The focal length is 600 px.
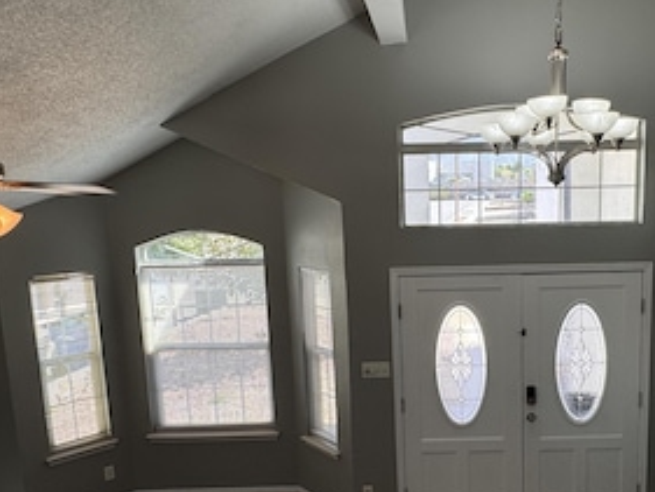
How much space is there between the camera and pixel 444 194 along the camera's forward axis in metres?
4.43

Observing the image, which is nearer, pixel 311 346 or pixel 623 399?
pixel 623 399

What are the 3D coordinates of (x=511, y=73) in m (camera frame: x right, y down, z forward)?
(1.35, -1.22, 4.15)

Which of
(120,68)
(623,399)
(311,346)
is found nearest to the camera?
(120,68)

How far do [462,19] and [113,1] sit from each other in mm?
2425

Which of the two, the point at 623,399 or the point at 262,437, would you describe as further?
the point at 262,437

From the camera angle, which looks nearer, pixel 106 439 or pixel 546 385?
pixel 546 385

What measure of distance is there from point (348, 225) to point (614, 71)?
7.29 ft

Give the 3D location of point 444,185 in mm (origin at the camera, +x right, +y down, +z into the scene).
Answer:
(924, -446, 4427)

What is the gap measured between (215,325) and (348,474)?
176 cm

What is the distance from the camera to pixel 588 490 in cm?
426

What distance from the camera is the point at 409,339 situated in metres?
4.47

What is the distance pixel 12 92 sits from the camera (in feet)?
10.1

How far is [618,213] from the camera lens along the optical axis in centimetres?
418

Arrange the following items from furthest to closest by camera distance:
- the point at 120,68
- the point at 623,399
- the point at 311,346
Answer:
the point at 311,346
the point at 623,399
the point at 120,68

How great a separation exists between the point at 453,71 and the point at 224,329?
2943 mm

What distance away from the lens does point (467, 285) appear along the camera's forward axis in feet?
14.3

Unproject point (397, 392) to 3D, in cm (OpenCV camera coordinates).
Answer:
(58, 114, 449)

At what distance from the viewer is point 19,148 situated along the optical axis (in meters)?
3.73

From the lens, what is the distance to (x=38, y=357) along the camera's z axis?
5254 millimetres

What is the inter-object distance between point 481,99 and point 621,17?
114 cm

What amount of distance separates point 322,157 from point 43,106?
1.79m

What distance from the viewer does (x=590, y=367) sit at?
166 inches
